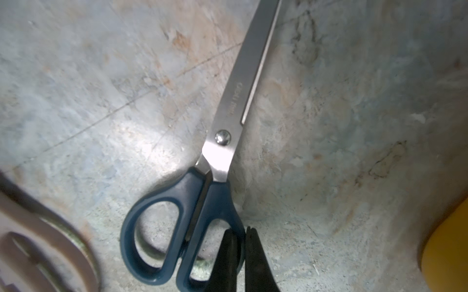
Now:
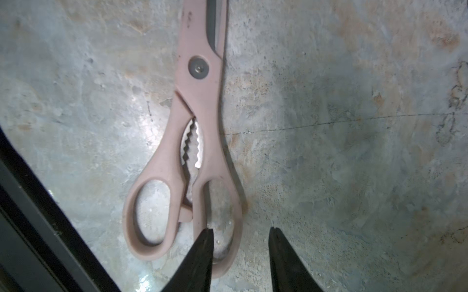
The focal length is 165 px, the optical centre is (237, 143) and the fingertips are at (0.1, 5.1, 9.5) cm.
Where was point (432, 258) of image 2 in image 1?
[351, 206]
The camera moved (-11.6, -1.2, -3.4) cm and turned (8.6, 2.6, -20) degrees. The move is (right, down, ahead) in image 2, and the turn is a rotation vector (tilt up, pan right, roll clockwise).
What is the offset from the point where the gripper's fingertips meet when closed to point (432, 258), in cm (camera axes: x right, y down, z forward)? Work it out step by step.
In image 1: (351, 206)
Lens distortion: small
Without the rotation = (351, 206) rotated by (-8.6, -2.6, 20) degrees = (316, 271)
Disparity in x = 316 − 432 = -116 px
Pixels from centre = 316 − 237 = 79 px
Depth = (focal length × move right − pixels from centre × move ahead) / disparity = (165 × (-11.6) − 79 × (-3.4)) / (-116) = (-1914 − (-268.6)) / (-116) = -1645.4 / (-116) = 14.2 cm
Right of the camera ≈ 16.8 cm
Down from the camera ≈ 9.3 cm
Offset = (right, down, depth) − fingertips = (16.8, 9.3, 14.2) − (0.1, 5.1, 9.5) = (16.7, 4.2, 4.7) cm
If I closed now, would that point be between the fingertips? no
